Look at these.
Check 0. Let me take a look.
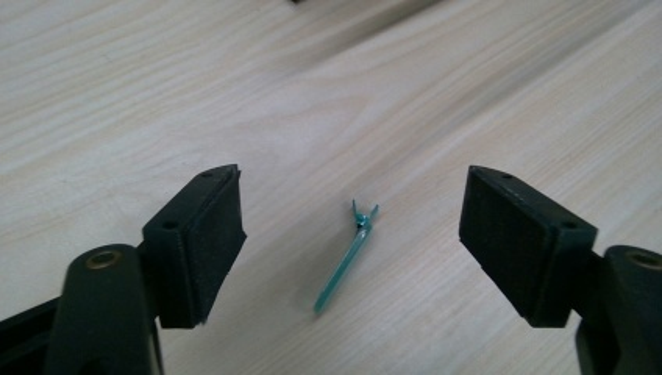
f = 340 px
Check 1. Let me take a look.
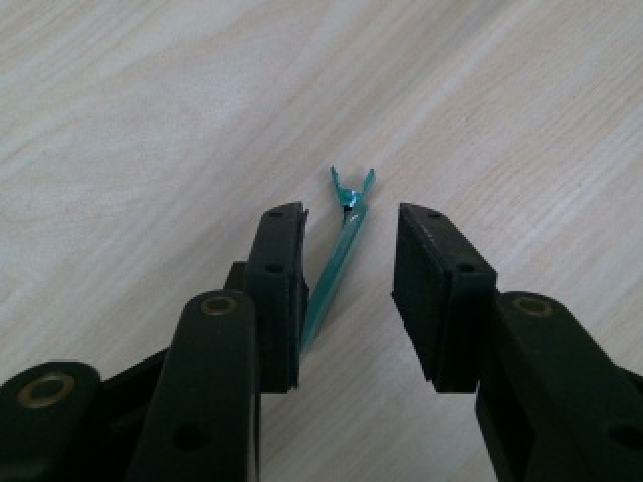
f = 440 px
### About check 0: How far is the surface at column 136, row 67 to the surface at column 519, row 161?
~208 millimetres.

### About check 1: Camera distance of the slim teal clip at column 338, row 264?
~124 millimetres.

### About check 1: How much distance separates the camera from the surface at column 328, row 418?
~125 millimetres.

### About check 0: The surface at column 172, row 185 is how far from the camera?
~157 millimetres.

